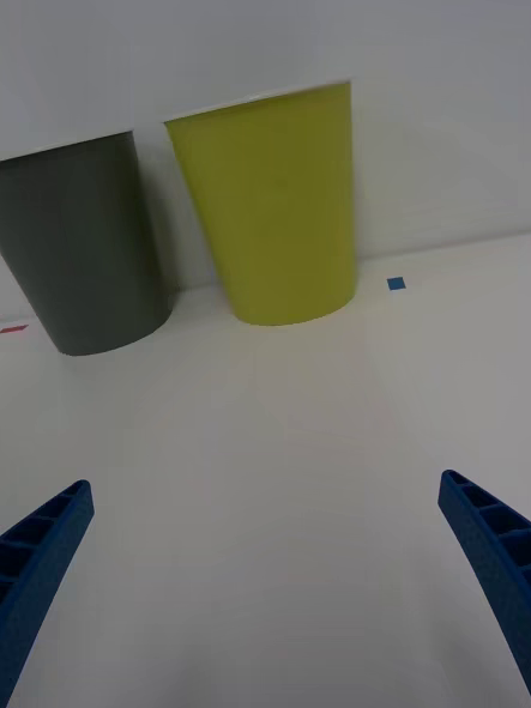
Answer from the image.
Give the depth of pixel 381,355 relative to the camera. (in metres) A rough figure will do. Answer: 0.43m.
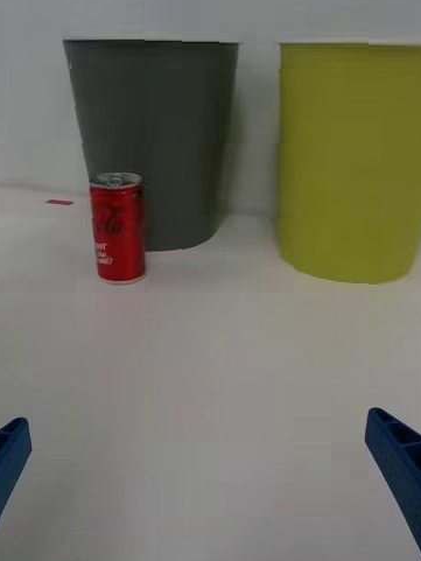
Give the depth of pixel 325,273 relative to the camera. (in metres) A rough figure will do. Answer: 0.50m.
